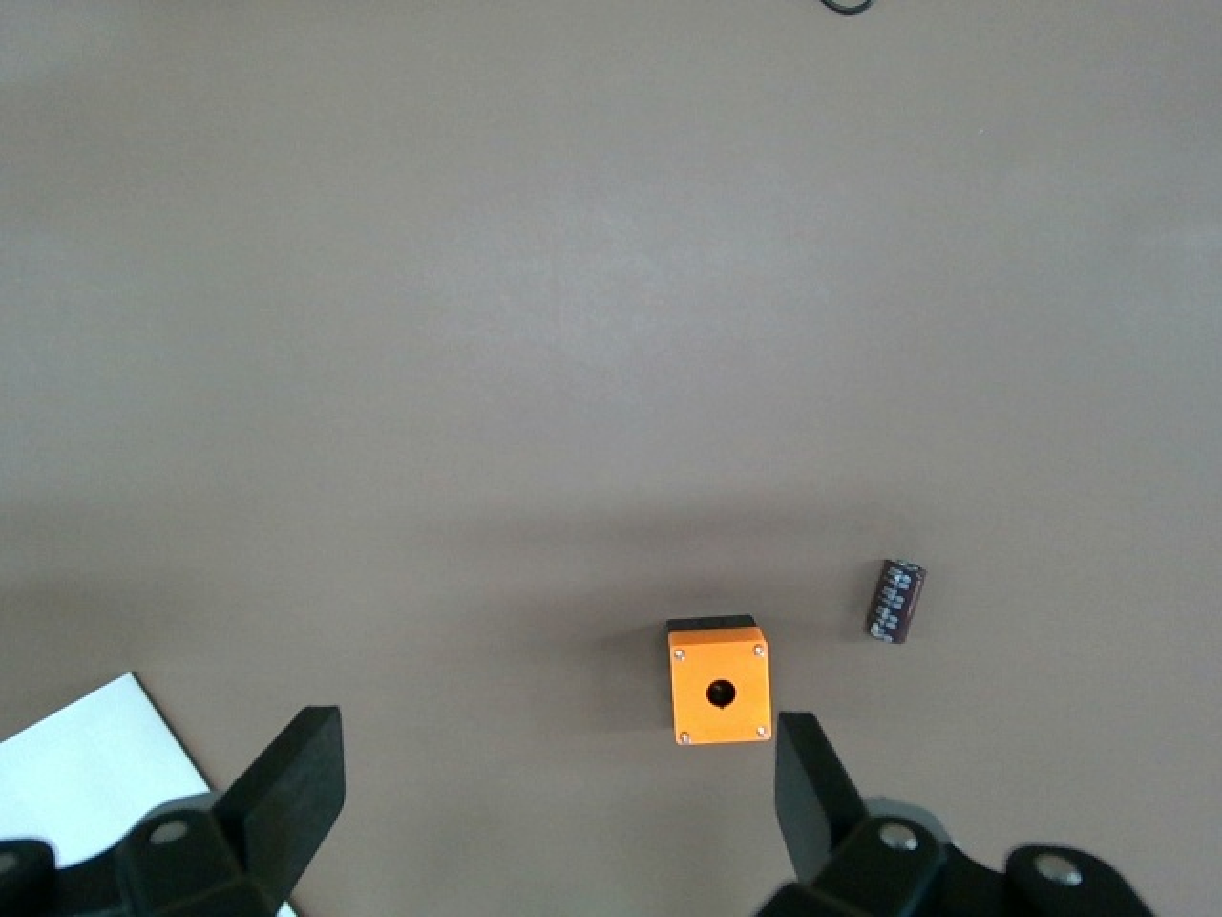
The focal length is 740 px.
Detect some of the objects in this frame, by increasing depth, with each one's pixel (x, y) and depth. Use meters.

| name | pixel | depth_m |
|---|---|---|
| white sheet | [79, 778] | 0.533 |
| orange box | [718, 665] | 0.548 |
| black cylindrical capacitor | [896, 595] | 0.577 |

